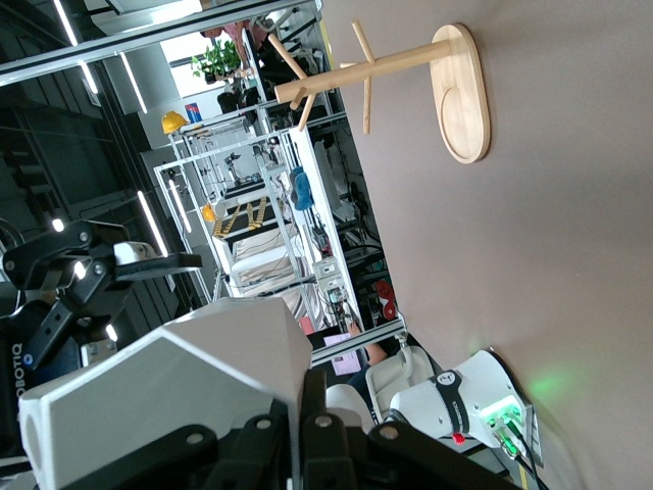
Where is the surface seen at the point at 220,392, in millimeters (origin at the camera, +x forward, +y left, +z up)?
(174, 48, -64)

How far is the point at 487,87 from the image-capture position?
0.581 meters

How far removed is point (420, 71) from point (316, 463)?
79.1 centimetres

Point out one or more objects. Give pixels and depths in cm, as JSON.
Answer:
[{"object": "rack", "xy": [404, 59], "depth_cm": 61.0}]

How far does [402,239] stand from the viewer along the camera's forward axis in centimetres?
121.9

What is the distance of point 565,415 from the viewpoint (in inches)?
26.10

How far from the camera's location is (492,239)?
706 millimetres

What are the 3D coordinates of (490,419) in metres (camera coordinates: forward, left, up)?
(0.774, -0.318, -0.340)

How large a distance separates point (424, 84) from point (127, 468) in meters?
0.791

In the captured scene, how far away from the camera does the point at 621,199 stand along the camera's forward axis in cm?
42.3

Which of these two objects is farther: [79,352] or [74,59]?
[74,59]

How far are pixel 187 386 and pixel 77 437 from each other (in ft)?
0.136

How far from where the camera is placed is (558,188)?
0.507 m

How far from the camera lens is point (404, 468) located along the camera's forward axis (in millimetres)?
99

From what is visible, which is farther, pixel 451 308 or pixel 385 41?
pixel 451 308

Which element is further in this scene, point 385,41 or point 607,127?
point 385,41

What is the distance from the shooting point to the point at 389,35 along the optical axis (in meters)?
0.836

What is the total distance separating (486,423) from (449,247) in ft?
1.215
